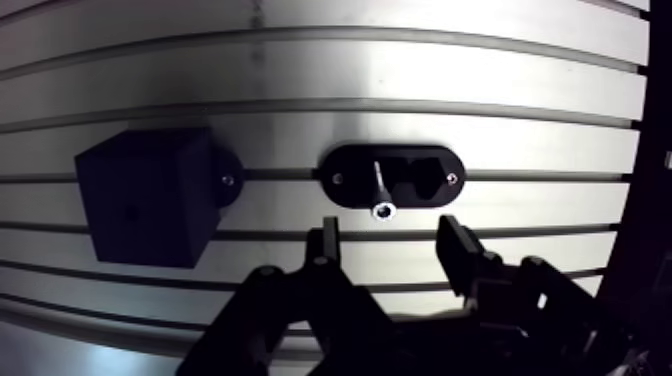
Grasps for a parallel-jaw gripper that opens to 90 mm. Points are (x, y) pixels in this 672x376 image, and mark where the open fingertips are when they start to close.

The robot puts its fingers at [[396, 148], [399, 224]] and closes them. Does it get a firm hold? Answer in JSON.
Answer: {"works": true}

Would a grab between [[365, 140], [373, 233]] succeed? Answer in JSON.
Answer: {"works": true}

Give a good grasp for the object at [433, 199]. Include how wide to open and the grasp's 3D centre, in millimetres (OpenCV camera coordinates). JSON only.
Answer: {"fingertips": [[379, 233], [383, 139]], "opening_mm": 66, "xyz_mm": [39, -2, 252]}

